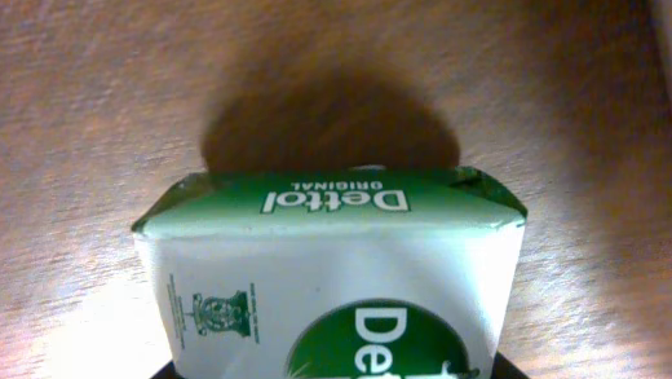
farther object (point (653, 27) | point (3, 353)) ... point (3, 353)
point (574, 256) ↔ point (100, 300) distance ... 106 millimeters
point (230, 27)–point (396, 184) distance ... 37 millimeters
